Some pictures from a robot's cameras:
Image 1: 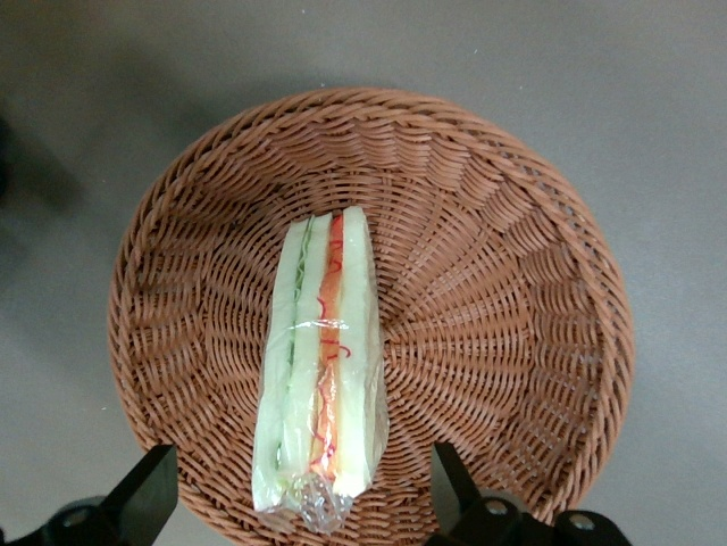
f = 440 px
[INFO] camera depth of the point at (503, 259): 26.1 cm
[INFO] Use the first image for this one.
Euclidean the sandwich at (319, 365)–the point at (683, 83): 24.9 cm
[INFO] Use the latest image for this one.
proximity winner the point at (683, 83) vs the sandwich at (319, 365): the sandwich at (319, 365)
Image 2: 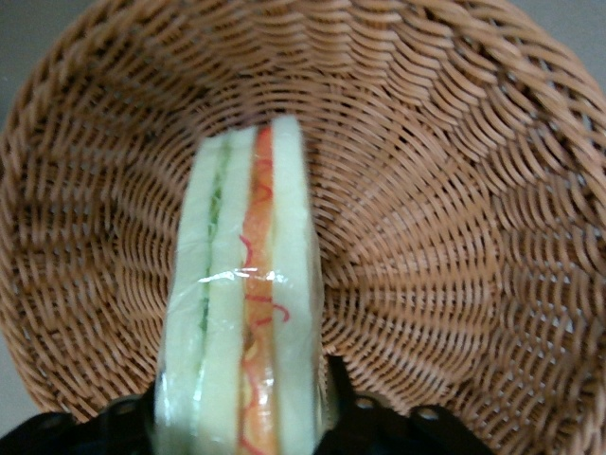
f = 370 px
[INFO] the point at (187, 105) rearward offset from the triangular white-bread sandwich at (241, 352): 6.6 cm
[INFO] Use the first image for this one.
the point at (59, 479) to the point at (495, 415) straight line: 35.1 cm
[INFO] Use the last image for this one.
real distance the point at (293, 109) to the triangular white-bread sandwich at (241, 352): 11.6 cm
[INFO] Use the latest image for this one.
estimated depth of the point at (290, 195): 14.0 cm
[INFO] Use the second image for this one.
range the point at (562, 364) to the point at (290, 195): 13.8 cm
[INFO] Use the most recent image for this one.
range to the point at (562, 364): 15.8 cm
